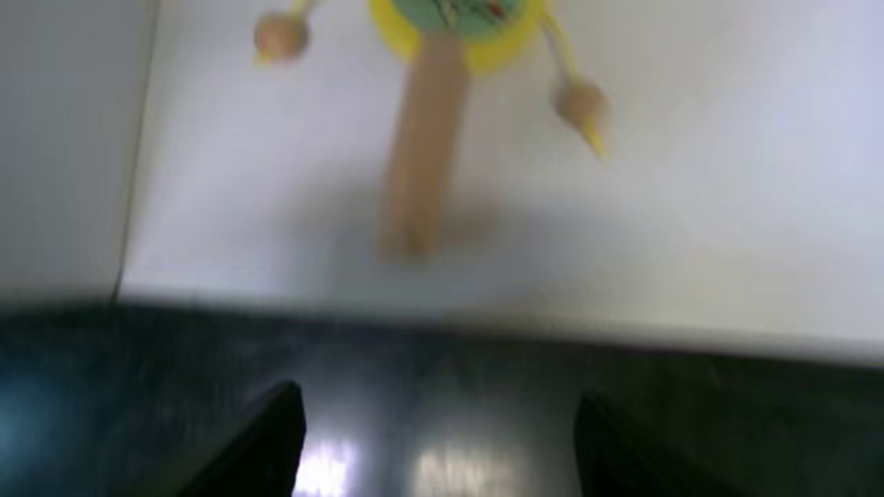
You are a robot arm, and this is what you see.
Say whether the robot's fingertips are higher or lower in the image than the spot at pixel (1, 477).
Higher.
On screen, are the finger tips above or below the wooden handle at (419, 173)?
Below.
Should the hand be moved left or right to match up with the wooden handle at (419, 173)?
Left.
